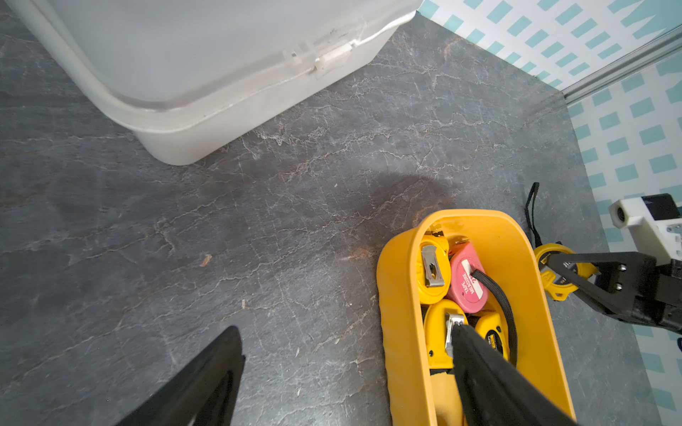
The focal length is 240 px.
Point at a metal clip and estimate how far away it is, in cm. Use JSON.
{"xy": [432, 269], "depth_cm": 21.9}
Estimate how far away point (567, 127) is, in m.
0.533
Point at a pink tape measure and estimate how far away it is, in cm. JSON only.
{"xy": [467, 291], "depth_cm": 24.2}
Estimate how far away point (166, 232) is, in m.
0.161
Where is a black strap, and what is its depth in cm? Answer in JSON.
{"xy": [536, 184], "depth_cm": 39.6}
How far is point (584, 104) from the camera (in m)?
0.595
